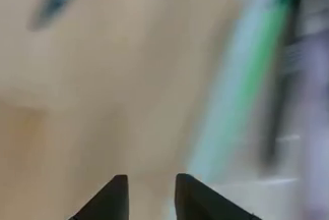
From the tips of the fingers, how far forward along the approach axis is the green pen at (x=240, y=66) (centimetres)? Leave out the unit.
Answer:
10.2
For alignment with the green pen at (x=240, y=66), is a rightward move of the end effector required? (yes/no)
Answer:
Yes
